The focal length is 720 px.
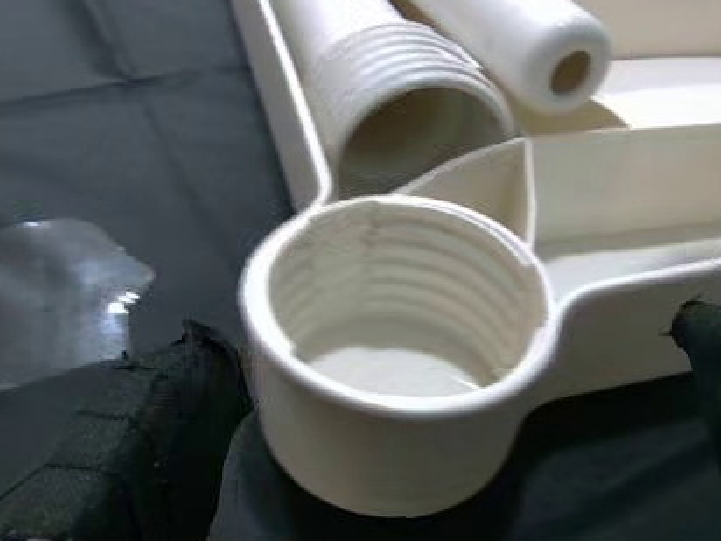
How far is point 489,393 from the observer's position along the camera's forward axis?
4.63 inches

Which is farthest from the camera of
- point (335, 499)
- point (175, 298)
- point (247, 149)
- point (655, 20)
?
point (655, 20)

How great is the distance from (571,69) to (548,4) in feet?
0.057

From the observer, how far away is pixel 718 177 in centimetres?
20.5

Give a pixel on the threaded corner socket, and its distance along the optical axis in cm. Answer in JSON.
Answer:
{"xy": [391, 333], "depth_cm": 16.3}

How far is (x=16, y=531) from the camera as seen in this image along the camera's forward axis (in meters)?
0.062

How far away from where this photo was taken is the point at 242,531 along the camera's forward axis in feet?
0.448

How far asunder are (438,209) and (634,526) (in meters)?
0.077

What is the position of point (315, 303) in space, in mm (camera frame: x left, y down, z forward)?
(9, 7, 157)

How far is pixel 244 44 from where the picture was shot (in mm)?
274

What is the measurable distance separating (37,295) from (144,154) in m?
0.060

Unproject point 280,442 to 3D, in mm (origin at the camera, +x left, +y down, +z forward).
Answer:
(15, 33, 135)

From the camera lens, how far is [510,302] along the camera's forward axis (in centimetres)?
14.4

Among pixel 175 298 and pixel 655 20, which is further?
pixel 655 20

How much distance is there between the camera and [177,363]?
89 millimetres

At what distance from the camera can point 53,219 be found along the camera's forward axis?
7.76 inches

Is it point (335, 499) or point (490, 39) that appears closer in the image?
point (335, 499)

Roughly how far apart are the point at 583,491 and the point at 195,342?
9.5 centimetres
